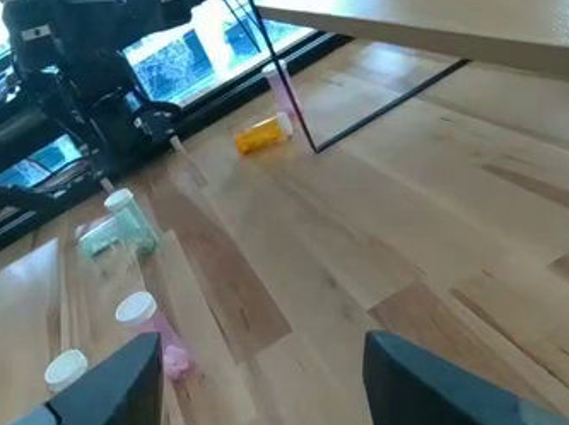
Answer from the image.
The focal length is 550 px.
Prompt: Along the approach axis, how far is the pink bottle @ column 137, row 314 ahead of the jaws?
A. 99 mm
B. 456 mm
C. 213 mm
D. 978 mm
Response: C

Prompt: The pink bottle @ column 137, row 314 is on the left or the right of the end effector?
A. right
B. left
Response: B

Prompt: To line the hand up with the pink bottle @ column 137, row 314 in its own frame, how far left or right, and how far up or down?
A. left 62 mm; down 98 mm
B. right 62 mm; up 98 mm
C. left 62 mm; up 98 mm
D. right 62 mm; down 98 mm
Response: A

